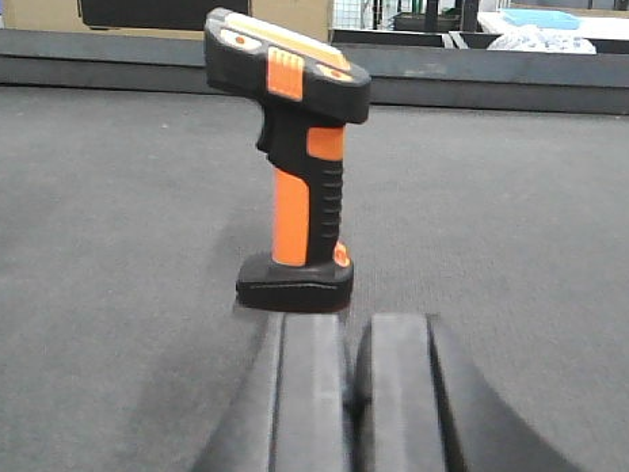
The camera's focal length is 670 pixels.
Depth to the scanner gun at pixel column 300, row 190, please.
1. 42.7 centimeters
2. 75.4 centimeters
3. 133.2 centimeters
1
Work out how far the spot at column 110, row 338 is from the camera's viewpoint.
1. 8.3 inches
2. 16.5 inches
2
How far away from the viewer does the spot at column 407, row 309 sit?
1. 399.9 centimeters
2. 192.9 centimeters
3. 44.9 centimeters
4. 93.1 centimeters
3
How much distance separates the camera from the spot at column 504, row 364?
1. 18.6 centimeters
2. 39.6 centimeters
2
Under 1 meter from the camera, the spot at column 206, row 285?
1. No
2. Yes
2
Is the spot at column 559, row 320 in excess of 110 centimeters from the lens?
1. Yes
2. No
2
